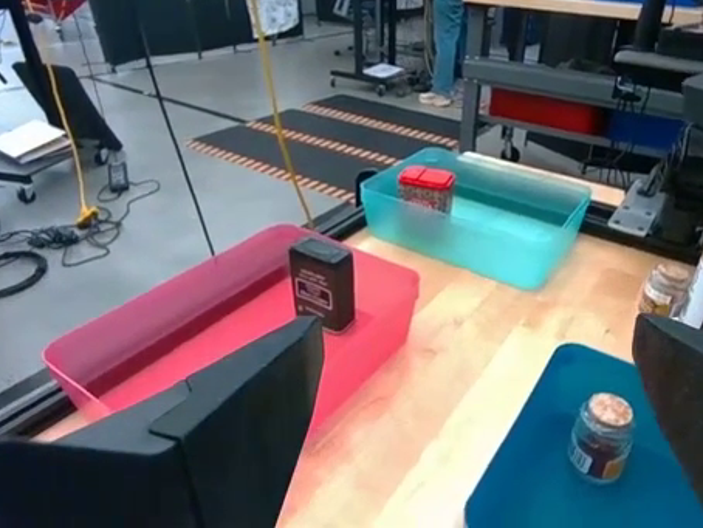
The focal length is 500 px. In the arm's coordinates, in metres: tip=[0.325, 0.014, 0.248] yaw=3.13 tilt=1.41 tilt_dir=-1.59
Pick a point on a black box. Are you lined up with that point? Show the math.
Black box: at (322, 282)
Spot straight below the gripper: below the picture
Error right in the picture ≈ -0.094 m
Error up in the picture ≈ 0.310 m
Picture right, in the arm's axes = (cos(yaw), sin(yaw)) = (cos(3.13), sin(3.13)) = (-1.000, 0.012)
Picture up, in the arm's axes = (-sin(yaw), cos(yaw)) = (-0.012, -1.000)
Move = error right · picture right + error up · picture up = -0.094 · (-1.000, 0.012) + 0.310 · (-0.012, -1.000) = (0.090, -0.311) m
Goal = tip + move = (0.325, 0.014) + (0.090, -0.311) = (0.415, -0.297) m
Distance to move = √(0.090² + (-0.311)²) = 0.324 m
Lined up (within 0.02 m)? 0.324 ≥ 0.02, so no
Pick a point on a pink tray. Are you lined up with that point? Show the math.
Pink tray: at (158, 339)
Spot straight below the gripper: below the picture
Error right in the picture ≈ -0.233 m
Error up in the picture ≈ 0.265 m
Picture right, in the arm's axes = (cos(yaw), sin(yaw)) = (cos(3.13), sin(3.13)) = (-1.000, 0.012)
Picture up, in the arm's axes = (-sin(yaw), cos(yaw)) = (-0.012, -1.000)
Move = error right · picture right + error up · picture up = -0.233 · (-1.000, 0.012) + 0.265 · (-0.012, -1.000) = (0.230, -0.268) m
Goal = tip + move = (0.325, 0.014) + (0.230, -0.268) = (0.555, -0.254) m
Distance to move = √(0.230² + (-0.268)²) = 0.353 m
Lined up (within 0.02 m)? 0.353 ≥ 0.02, so no
